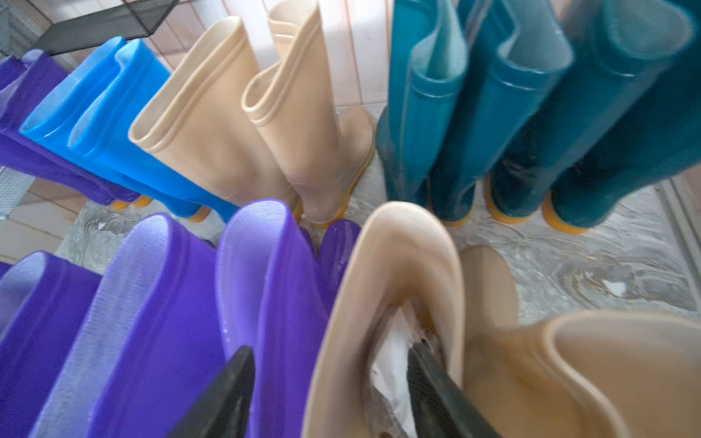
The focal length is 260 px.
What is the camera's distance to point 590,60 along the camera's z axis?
175mm

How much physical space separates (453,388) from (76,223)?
2.914 feet

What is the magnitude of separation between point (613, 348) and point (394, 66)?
28.4cm

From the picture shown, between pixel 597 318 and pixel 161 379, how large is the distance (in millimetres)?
225

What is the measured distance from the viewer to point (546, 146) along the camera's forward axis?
24.4cm

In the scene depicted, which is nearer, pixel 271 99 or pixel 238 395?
pixel 238 395

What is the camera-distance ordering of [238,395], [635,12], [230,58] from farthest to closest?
1. [230,58]
2. [635,12]
3. [238,395]

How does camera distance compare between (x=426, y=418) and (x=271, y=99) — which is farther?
(x=271, y=99)

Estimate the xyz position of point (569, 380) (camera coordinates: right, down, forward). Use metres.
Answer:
(0.079, 0.055, 0.102)

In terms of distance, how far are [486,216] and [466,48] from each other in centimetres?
27.4

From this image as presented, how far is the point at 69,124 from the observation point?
29.3 cm

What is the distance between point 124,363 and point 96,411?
21mm

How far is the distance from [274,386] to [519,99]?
225 millimetres

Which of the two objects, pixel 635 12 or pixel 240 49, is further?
pixel 240 49

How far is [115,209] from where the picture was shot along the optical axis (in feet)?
1.957

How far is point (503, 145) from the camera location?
0.760ft

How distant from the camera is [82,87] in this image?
0.301 metres

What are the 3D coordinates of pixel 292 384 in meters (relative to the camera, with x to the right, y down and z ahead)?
(-0.031, 0.082, 0.138)

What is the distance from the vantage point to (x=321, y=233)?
453 mm

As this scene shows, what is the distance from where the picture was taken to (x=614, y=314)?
0.112 metres

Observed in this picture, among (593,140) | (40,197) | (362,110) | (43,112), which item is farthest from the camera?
(40,197)

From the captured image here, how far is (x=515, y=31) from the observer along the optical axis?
17.8 cm

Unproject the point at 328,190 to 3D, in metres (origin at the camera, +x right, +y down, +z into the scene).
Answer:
(-0.033, -0.040, 0.377)
